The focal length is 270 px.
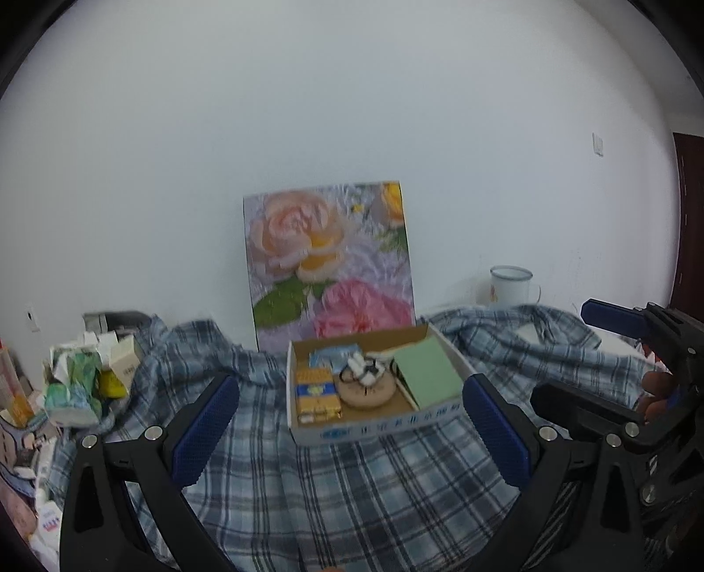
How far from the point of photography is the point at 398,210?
48.8cm

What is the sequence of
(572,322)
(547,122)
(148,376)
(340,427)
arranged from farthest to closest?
(547,122)
(572,322)
(148,376)
(340,427)

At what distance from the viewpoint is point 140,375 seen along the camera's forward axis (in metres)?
0.304

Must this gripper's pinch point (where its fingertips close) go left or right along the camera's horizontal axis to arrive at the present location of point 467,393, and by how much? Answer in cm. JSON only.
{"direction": "right", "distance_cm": 4.8}

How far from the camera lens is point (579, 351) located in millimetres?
316

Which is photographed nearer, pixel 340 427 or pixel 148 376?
pixel 340 427

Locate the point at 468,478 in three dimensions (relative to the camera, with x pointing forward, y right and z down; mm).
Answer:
(207, 117, 182)

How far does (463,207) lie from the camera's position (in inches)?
22.79

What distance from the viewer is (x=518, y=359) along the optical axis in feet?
1.166

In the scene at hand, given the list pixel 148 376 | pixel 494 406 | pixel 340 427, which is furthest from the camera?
pixel 148 376

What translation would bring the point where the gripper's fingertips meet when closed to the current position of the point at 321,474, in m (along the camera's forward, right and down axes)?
(0.105, -0.031, 0.149)

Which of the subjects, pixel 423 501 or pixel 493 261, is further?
pixel 493 261

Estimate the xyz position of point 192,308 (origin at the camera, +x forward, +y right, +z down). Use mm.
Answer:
(517, -346, 26)

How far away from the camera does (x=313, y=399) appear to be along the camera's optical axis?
32.2cm

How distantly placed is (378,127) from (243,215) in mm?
335

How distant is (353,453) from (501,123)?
0.797 meters

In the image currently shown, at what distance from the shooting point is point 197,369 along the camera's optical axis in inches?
14.54

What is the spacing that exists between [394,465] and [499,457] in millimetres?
213

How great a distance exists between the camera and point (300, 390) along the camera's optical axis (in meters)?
0.338

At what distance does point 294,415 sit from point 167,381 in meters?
0.217

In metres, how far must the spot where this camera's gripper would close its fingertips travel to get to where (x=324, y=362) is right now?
0.273

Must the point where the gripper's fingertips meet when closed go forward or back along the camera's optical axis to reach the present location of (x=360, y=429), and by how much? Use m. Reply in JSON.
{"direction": "forward", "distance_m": 0.137}

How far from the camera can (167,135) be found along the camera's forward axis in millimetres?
398

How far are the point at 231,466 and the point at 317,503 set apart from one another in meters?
0.110

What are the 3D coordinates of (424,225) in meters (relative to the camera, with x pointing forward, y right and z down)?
(0.573, 0.162, -0.159)

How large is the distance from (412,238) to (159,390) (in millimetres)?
563

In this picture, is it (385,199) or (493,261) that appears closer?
(385,199)
